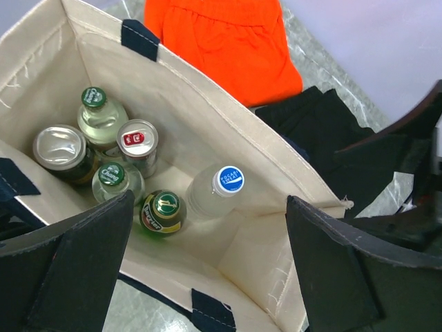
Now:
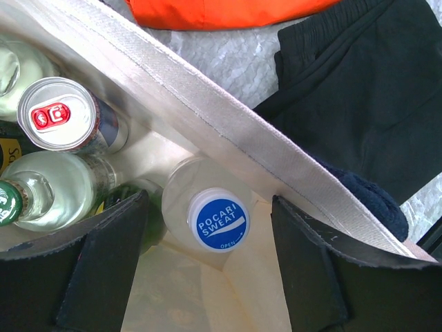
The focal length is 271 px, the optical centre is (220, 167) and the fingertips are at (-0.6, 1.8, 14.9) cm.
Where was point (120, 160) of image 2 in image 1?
[148, 184]
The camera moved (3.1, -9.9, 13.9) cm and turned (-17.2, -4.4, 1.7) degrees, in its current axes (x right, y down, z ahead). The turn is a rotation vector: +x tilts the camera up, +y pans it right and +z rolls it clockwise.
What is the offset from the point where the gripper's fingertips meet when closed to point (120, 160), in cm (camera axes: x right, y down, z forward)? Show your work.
Match in image 1: (148, 184)
Lens distortion: small
With the camera's turn undone = (148, 184) rotated by (17.2, 4.4, -1.7) degrees = (168, 104)
Disparity in y = 104 - 160 = -56 px
Pixels from centre = 104 - 167 = -63 px
Depth = (focal length · move down - pixels from centre · move ahead) / disparity = (271 · (-9.9) - (-63) · 13.9) / (-56) = (-2682.9 - (-875.7)) / (-56) = -1807.2 / (-56) = 32.3 cm
Right of the camera = (x - centre x) · depth / focal length = (120 - 220) · 32.3 / 271 = -11.9 cm
Down from the camera = (y - centre y) · depth / focal length = (160 - 167) · 32.3 / 271 = -0.8 cm
Offset = (right, down, depth) - fingertips = (-11.9, -0.8, 32.3) - (-0.6, 1.8, 14.9) = (-11.3, -2.6, 17.4) cm
Between the fingers? no
